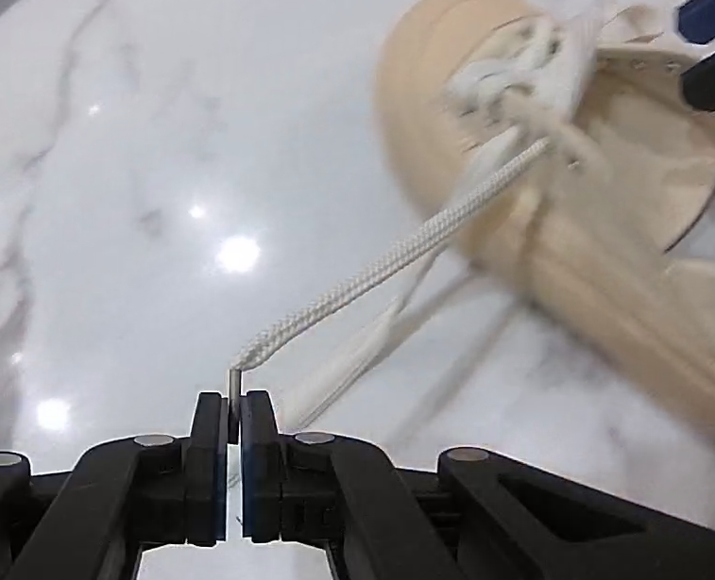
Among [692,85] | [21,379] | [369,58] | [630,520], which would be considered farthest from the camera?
[369,58]

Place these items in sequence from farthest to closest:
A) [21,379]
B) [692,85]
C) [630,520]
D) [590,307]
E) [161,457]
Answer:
[21,379] > [590,307] > [692,85] > [161,457] > [630,520]

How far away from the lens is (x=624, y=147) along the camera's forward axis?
271mm

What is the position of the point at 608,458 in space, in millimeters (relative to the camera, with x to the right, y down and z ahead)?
(103, 68, 267)

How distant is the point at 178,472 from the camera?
118mm

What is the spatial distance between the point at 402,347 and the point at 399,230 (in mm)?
59

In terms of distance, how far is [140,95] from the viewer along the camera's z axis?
40.3 cm

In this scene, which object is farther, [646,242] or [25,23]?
[25,23]

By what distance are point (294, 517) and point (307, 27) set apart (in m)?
0.349

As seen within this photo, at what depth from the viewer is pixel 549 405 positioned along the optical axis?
28.2cm

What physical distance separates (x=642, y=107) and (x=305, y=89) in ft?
0.621

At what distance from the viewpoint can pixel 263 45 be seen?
0.401 m

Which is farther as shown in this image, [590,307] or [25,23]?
[25,23]

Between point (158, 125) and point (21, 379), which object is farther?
point (158, 125)

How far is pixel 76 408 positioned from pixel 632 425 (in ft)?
0.822

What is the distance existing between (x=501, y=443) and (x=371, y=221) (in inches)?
4.80

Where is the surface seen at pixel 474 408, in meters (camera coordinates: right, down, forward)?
(0.049, 0.049, 0.287)

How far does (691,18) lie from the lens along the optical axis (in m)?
0.230

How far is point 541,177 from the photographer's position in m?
0.249

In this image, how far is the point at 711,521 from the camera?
0.812 ft

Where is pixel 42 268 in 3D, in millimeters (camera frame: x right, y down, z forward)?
(-170, -11, 357)

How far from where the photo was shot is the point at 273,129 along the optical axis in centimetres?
37.1

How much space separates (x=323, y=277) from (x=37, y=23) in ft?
1.066
